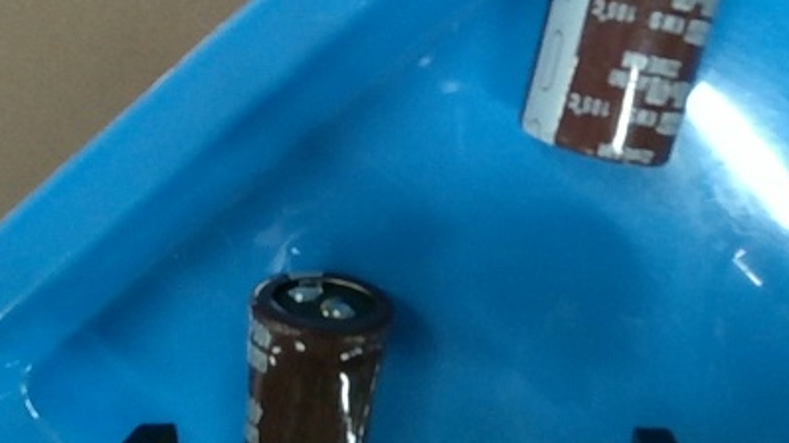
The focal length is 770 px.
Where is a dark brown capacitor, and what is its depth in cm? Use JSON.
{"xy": [317, 327], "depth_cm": 14.8}
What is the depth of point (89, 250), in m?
0.142
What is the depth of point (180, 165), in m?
0.136
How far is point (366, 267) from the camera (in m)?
0.169
